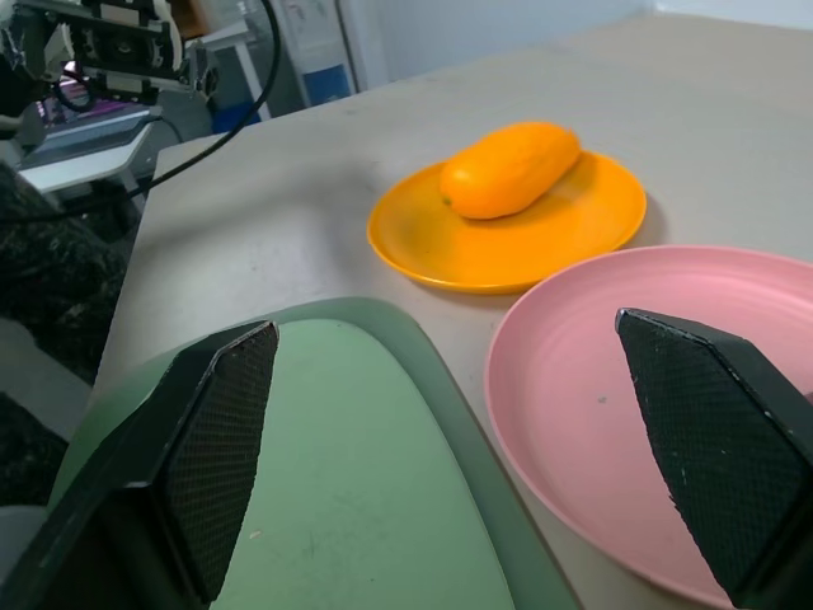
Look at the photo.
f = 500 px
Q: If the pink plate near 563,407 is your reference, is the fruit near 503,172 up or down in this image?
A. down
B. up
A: B. up
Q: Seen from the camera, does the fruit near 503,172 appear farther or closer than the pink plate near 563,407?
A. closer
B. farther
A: B. farther
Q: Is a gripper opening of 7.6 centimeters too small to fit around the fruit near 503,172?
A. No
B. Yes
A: A. No
